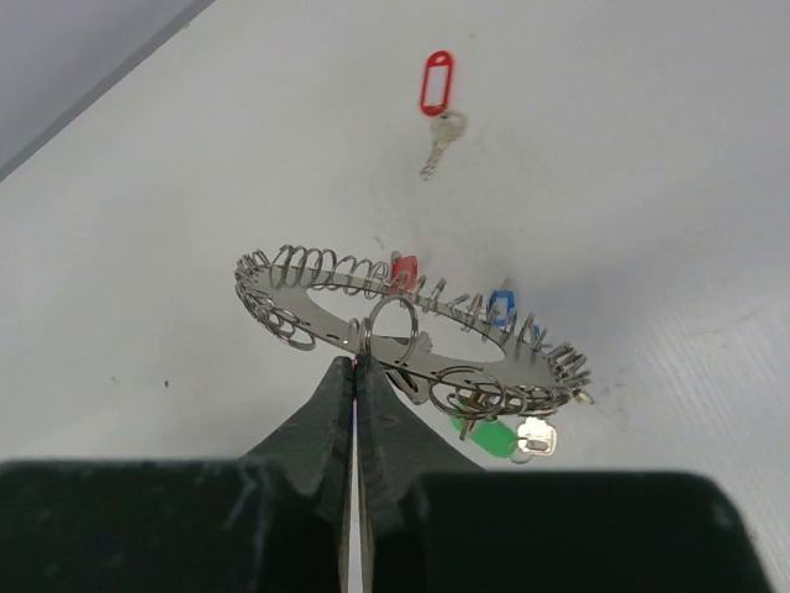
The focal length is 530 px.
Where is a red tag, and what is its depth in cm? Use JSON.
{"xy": [437, 83], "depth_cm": 39.3}
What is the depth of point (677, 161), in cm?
32.1
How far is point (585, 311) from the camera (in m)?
0.34
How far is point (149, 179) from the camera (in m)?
0.53
